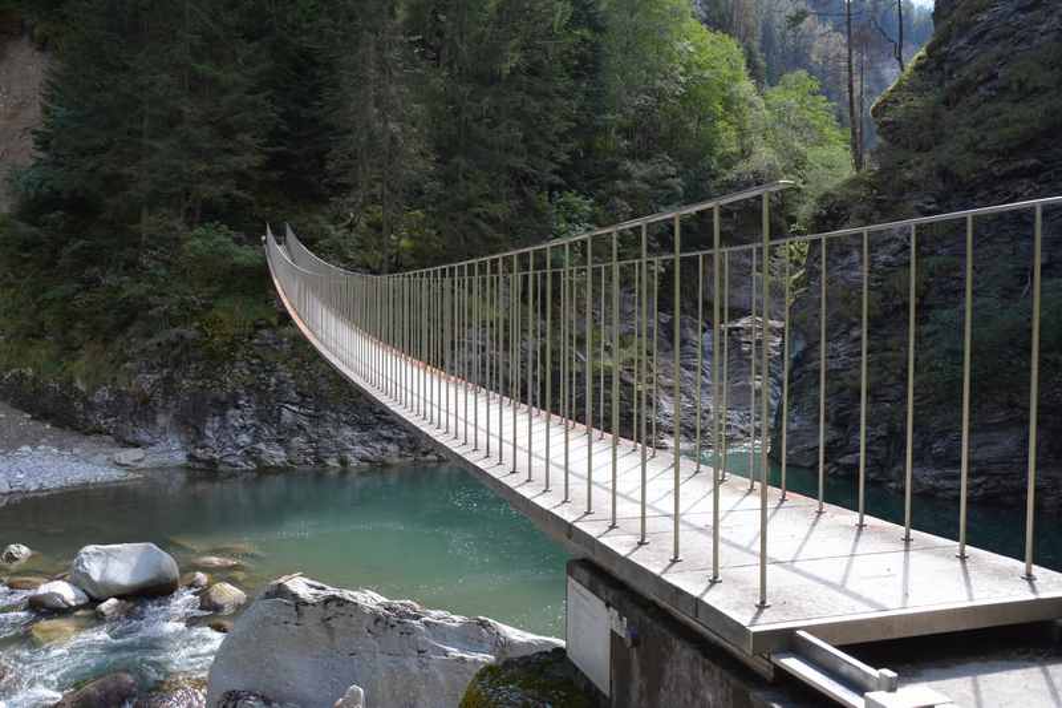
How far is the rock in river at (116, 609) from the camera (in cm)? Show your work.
Opposite edges: (96, 613), (133, 603)
Real size: about 37.0 cm
Apparent size = sqrt((133 - 96)^2 + (613 - 603)^2) = 38 px
Focal length: about 890 px
Depth = focal length * real size / apparent size = 890 * 37.0 / 38 = 866.6 cm
